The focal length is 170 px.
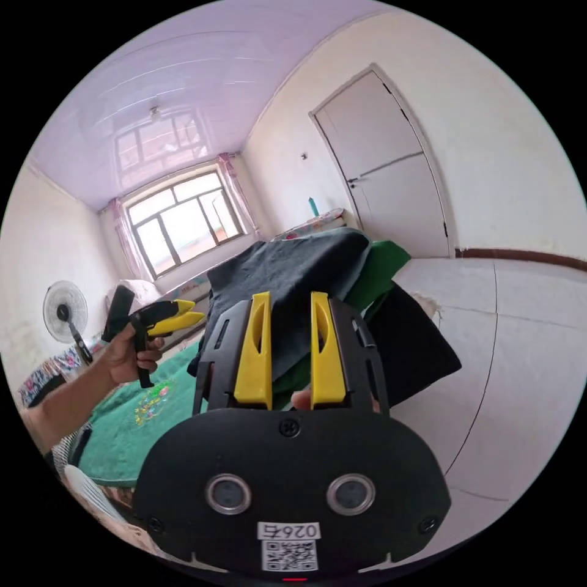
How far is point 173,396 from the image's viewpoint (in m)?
0.653

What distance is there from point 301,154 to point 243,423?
3756 mm

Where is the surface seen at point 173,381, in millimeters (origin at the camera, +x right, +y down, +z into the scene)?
(-707, 474, 779)

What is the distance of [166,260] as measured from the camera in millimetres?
3667

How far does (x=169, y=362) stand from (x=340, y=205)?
124.09 inches

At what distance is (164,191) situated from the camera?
3.277 metres

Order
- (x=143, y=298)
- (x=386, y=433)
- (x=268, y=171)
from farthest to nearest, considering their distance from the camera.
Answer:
(x=268, y=171) → (x=143, y=298) → (x=386, y=433)

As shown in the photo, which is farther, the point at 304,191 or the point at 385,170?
the point at 304,191

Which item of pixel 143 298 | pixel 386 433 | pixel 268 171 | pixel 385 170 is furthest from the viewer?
pixel 268 171

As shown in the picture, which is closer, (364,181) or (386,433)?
(386,433)

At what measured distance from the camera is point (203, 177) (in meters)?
3.732

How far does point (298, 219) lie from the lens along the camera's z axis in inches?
146.47

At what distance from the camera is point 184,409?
55.6cm

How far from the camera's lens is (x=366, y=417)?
47 mm

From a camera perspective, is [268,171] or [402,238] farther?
[268,171]

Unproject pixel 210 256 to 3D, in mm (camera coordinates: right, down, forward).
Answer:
(-2225, -1069, 4062)

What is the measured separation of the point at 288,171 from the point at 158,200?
3.475m

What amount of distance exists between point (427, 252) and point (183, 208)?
17.626ft

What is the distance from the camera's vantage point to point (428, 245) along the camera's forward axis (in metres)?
1.884

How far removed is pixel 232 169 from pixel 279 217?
1971 millimetres

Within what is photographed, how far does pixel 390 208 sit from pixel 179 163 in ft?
15.837

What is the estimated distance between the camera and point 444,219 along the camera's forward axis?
1.532 m

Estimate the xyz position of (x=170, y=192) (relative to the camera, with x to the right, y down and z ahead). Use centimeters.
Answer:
(-334.5, -281.0, 337.7)
